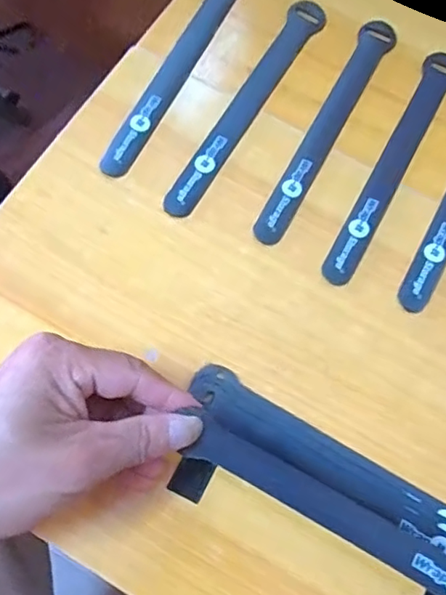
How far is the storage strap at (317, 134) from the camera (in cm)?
39.3
